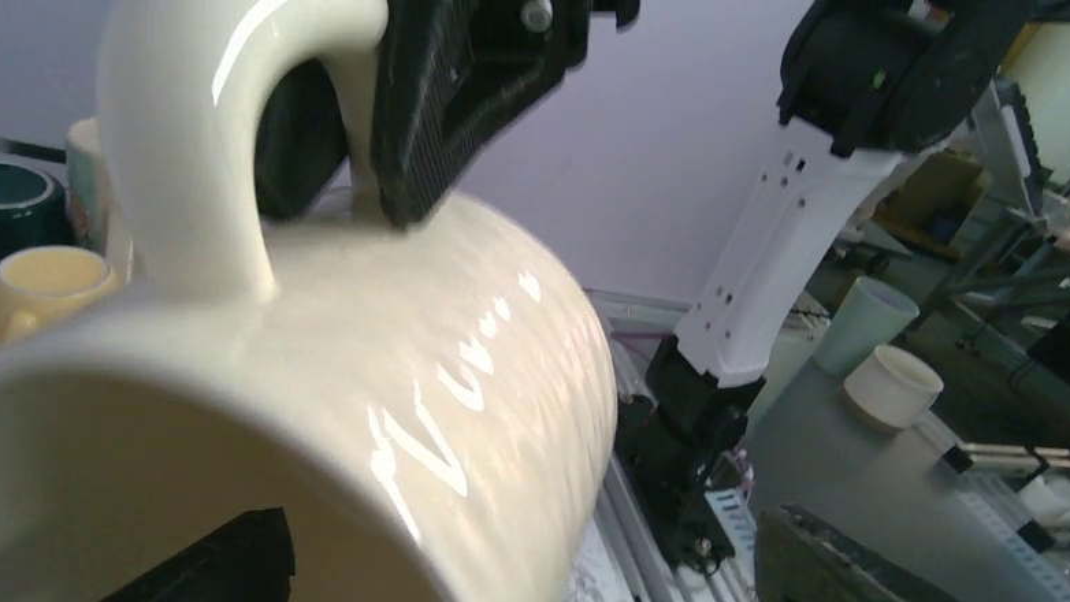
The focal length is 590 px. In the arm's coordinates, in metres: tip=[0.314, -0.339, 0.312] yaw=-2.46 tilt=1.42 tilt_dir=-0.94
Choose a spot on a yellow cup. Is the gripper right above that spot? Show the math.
Yellow cup: at (52, 279)
Where the gripper would land: (520, 541)
Error right in the picture ≈ -0.236 m
Error up in the picture ≈ 0.241 m
Picture right, in the arm's axes = (cos(yaw), sin(yaw)) = (cos(-2.46), sin(-2.46)) = (-0.777, -0.630)
Picture up, in the arm's axes = (-sin(yaw), cos(yaw)) = (0.630, -0.777)
Move = error right × picture right + error up × picture up = -0.236 × (-0.777, -0.630) + 0.241 × (0.630, -0.777) = (0.335, -0.039) m
Goal = tip + move = (0.314, -0.339) + (0.335, -0.039) = (0.649, -0.378) m
Distance to move = √(0.335² + (-0.039)²) = 0.337 m
Lined up (within 0.02 m)? 0.337 ≥ 0.02, so no
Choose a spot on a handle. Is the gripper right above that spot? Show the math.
Handle: at (197, 55)
Where the gripper would land: (520, 541)
Error right in the picture ≈ -0.053 m
Error up in the picture ≈ 0.006 m
Picture right, in the arm's axes = (cos(yaw), sin(yaw)) = (cos(-2.46), sin(-2.46)) = (-0.777, -0.630)
Picture up, in the arm's axes = (-sin(yaw), cos(yaw)) = (0.630, -0.777)
Move = error right × picture right + error up × picture up = -0.053 × (-0.777, -0.630) + 0.006 × (0.630, -0.777) = (0.045, 0.029) m
Goal = tip + move = (0.314, -0.339) + (0.045, 0.029) = (0.359, -0.310) m
Distance to move = √(0.045² + 0.029²) = 0.054 m
Lined up (within 0.02 m)? 0.054 ≥ 0.02, so no
